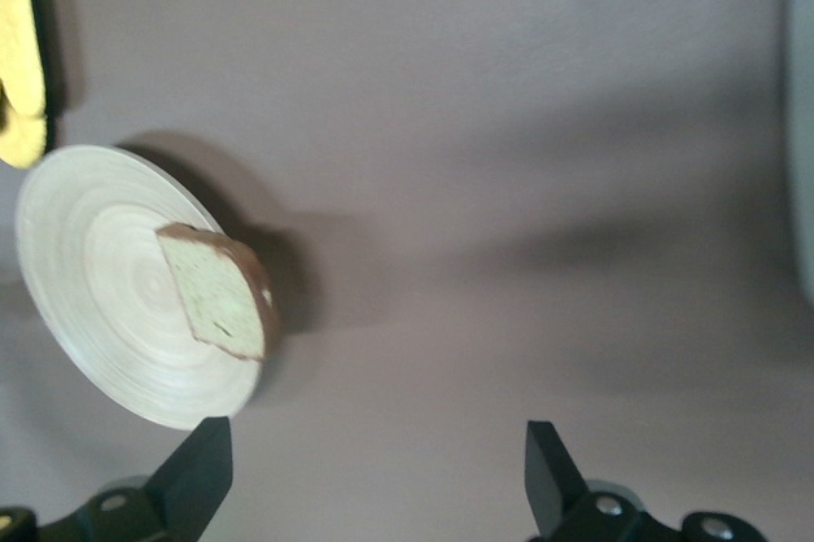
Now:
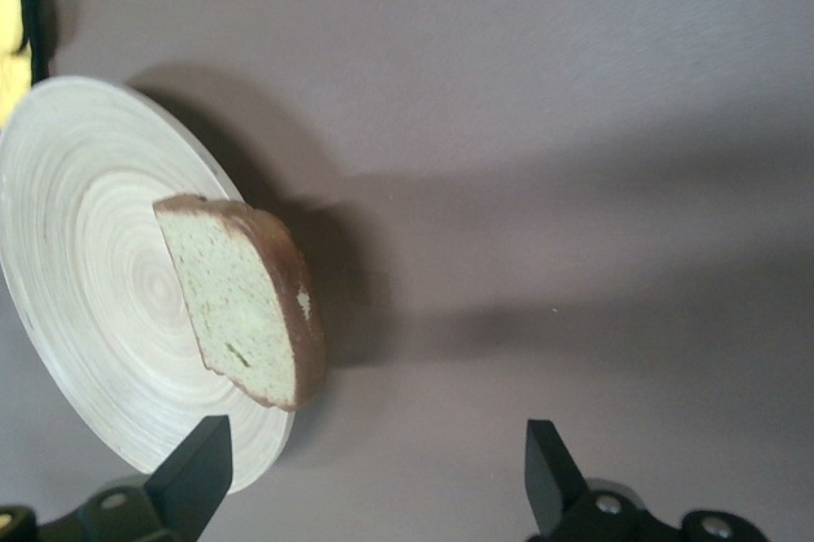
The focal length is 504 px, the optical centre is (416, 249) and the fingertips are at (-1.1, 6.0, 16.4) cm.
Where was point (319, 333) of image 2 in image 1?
[277, 314]
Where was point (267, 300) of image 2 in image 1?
[245, 295]
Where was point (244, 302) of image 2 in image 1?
[228, 297]
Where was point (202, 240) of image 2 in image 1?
[198, 258]
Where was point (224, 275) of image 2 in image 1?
[214, 280]
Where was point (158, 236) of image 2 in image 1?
[155, 250]
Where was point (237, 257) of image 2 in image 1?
[224, 270]
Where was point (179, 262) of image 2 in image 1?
[176, 269]
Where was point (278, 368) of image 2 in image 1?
[252, 336]
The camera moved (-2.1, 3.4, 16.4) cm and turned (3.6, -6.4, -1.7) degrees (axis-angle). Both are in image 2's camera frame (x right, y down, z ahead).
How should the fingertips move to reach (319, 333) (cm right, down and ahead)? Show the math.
Same point in image 1: (277, 314)
Lens distortion: small, but there's too little parallax to triangulate reliably
Depth ≈ 25.0 cm
Right of the camera = (x − centre x) × depth / focal length = (319 − 416) × 25.0 / 504 = -4.8 cm
Down from the camera = (y − centre y) × depth / focal length = (333 − 249) × 25.0 / 504 = 4.2 cm
Offset = (right, down, depth) − fingertips = (-4.8, 4.2, 25.0) − (-1.1, 6.0, 16.4) = (-3.7, -1.8, 8.6) cm
Is that point where the fingertips would close? no
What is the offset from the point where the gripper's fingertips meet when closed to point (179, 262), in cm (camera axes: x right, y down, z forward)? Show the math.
Same point in image 1: (176, 269)
Lens distortion: small
With the camera's turn undone = (176, 269) rotated by (-3.6, 6.4, 1.7) degrees = (240, 293)
Disparity in x = 240 − 179 = 61 px
Pixels from centre = 240 − 416 = -176 px
Depth = (focal length × move right − pixels from centre × move ahead) / disparity = (504 × (-2.1) − (-176) × 16.4) / 61 = (-1058.4 − (-2886.4)) / 61 = 1828 / 61 = 30.0 cm
Right of the camera ≈ -14.3 cm
Down from the camera ≈ 0.8 cm
Offset = (right, down, depth) − fingertips = (-14.3, 0.8, 30.0) − (-1.1, 6.0, 16.4) = (-13.2, -5.2, 13.6) cm
Is that point where the fingertips would close? no
